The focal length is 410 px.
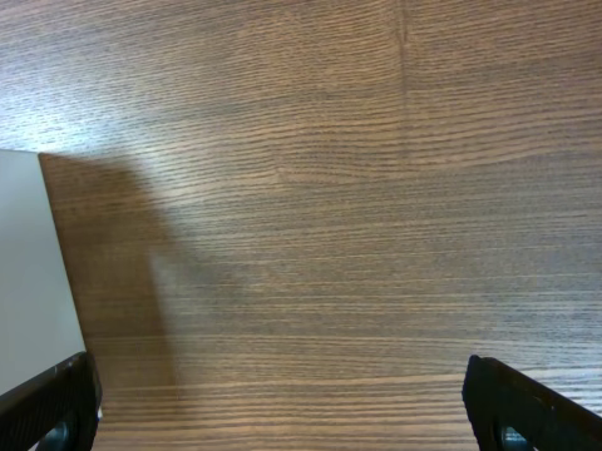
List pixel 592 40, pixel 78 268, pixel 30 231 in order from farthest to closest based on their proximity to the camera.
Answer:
1. pixel 78 268
2. pixel 30 231
3. pixel 592 40

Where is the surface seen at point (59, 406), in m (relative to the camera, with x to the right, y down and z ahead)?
(-0.046, 0.035, 0.076)

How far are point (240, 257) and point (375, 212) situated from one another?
0.283 feet

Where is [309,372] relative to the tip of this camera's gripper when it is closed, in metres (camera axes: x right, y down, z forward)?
(0.007, 0.057, 0.158)

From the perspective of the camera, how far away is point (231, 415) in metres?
0.26

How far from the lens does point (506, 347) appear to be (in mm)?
235

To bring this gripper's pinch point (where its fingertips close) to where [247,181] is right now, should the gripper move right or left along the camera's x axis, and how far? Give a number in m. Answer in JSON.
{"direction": "left", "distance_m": 0.030}

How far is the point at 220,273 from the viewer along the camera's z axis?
254 millimetres

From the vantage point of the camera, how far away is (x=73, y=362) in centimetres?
8.3

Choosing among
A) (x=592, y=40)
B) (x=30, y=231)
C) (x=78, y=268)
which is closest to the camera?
(x=592, y=40)

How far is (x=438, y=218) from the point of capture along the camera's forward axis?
0.761 ft

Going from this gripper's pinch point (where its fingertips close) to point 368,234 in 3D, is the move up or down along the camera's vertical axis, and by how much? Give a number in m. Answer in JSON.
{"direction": "up", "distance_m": 0.029}

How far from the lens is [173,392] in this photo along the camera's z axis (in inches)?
10.54

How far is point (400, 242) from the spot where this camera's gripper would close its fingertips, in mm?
156

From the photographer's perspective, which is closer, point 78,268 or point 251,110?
point 251,110

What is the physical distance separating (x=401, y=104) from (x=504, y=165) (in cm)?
6.5

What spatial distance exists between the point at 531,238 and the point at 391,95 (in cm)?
11.1

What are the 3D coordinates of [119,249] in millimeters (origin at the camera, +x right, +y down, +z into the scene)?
(-118, 16, 262)

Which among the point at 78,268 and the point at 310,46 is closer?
the point at 310,46

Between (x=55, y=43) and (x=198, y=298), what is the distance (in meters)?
0.19

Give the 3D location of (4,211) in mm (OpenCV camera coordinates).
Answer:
(-170, -8, 227)

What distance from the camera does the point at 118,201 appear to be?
0.26 meters

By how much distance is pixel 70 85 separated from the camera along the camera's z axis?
0.26 m

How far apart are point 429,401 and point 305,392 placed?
7.5cm

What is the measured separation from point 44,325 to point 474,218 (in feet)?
0.85

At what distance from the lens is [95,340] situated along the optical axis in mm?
272

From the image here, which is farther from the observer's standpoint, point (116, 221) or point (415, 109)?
point (116, 221)
